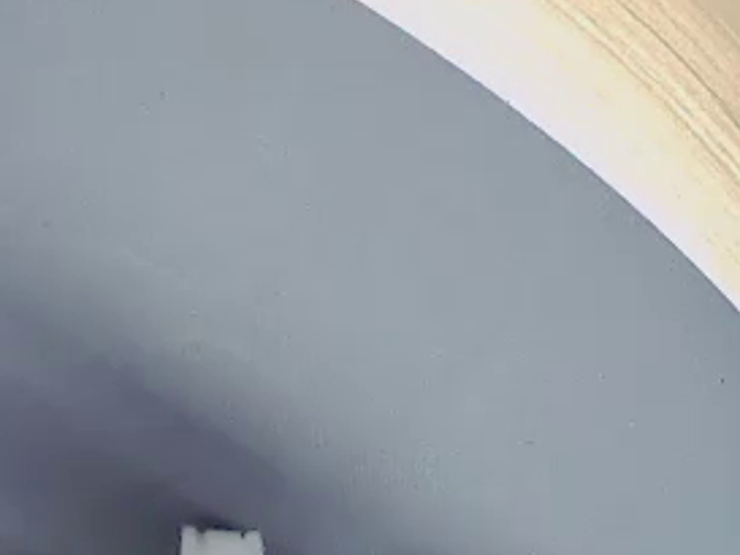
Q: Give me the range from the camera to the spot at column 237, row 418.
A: Somewhere near 11.0 cm.
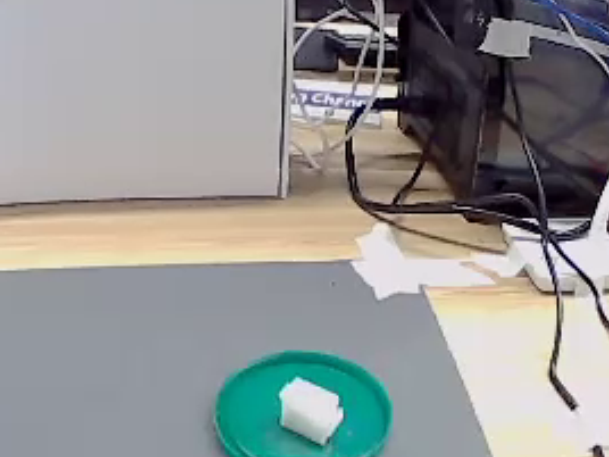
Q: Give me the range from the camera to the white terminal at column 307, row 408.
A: Somewhere near 29.6 cm.
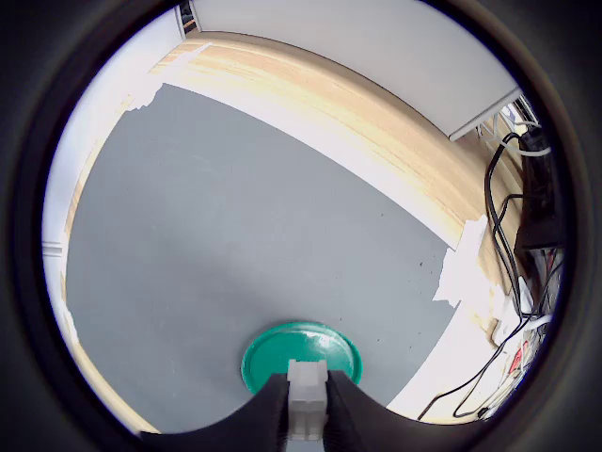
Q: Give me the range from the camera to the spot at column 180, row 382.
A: Somewhere near 16.2 cm.
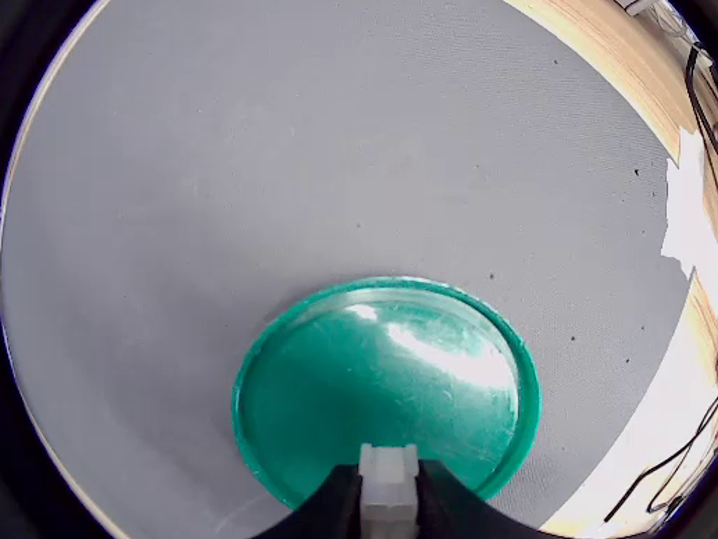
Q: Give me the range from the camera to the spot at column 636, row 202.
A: Somewhere near 10.0 cm.
